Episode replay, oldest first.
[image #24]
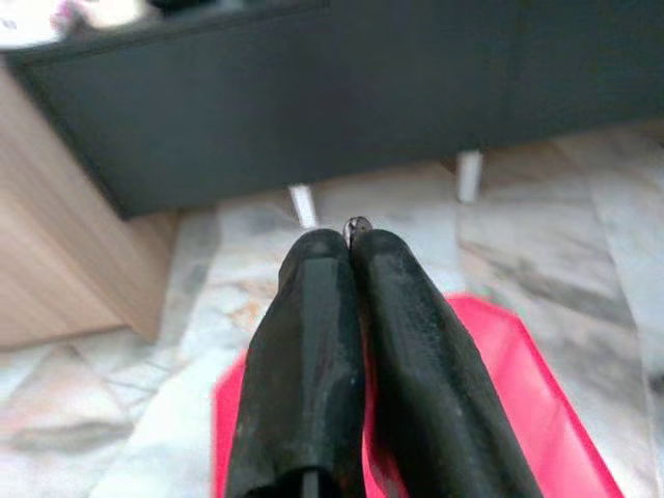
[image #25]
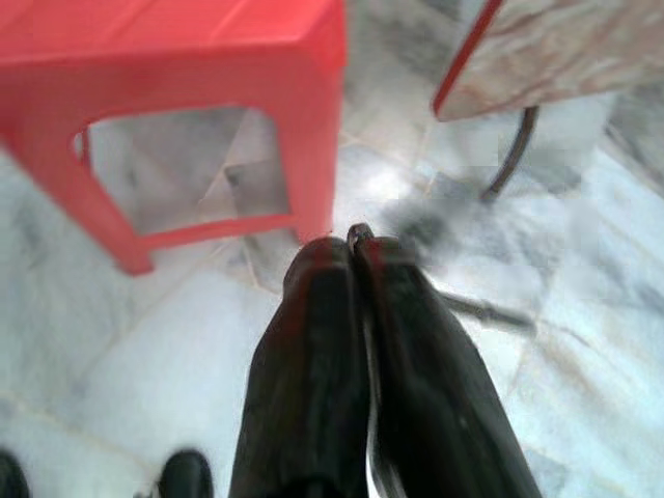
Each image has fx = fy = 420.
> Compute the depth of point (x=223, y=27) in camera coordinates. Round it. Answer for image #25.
25 centimetres.
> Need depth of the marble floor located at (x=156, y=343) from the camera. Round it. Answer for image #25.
61 centimetres.
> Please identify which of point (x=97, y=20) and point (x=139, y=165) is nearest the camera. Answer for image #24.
Point (x=97, y=20).
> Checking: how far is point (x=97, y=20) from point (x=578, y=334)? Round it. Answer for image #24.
95 centimetres.
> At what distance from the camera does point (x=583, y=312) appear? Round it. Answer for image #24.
79 centimetres.
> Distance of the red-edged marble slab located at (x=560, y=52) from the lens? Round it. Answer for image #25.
43 centimetres.
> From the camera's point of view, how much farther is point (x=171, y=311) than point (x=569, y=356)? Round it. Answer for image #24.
20 centimetres.
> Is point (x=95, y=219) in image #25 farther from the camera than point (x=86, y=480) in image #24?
No.
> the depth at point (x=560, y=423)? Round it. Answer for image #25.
67 centimetres.
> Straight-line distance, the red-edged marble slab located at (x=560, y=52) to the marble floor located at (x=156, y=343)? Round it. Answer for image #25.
63 centimetres.
